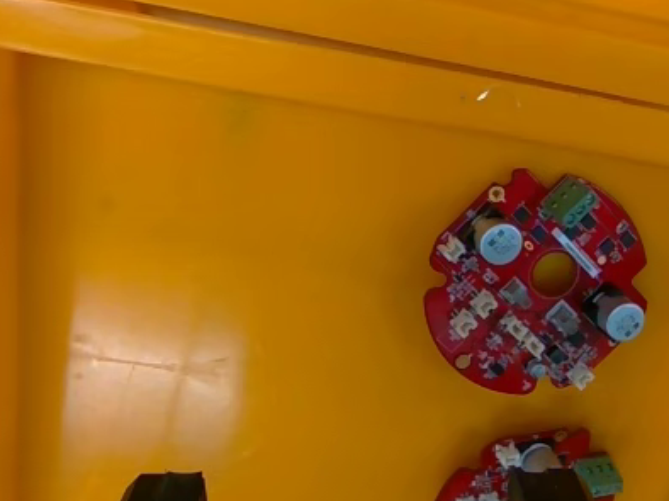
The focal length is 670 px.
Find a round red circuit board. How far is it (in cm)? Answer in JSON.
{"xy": [489, 313], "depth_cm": 26.0}
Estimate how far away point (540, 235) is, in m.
0.259
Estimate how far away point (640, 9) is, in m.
0.237
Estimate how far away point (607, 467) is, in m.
0.298
